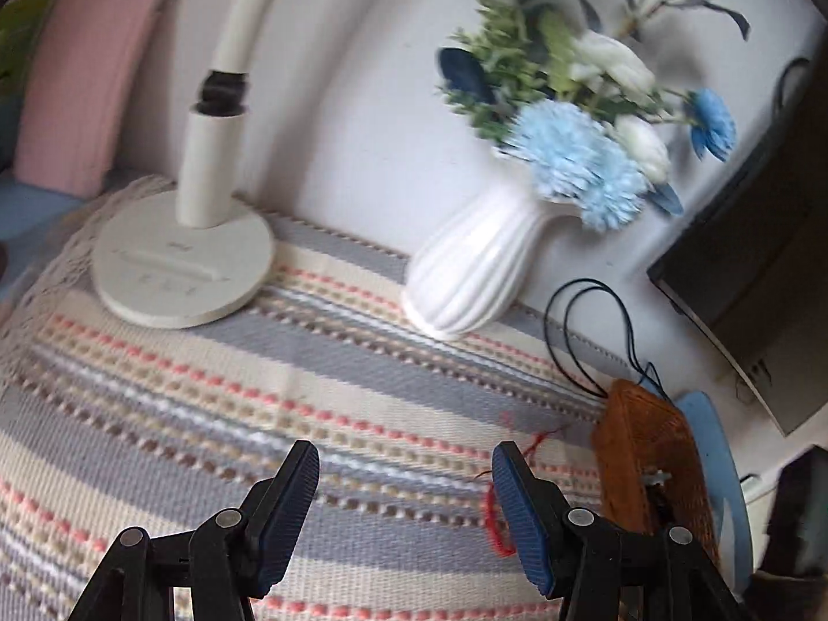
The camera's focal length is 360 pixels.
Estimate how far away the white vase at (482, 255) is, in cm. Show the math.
Real size ≈ 7.8 cm
Edges: (447, 221), (519, 290)
Apparent size = √((519 - 447)² + (290 - 221)²) = 100 px
Distance = focal length × real size / apparent size = 360 × 7.8 / 100 = 28.1 cm
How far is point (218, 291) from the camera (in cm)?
22.6
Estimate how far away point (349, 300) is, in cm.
29.8
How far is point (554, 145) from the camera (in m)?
0.161
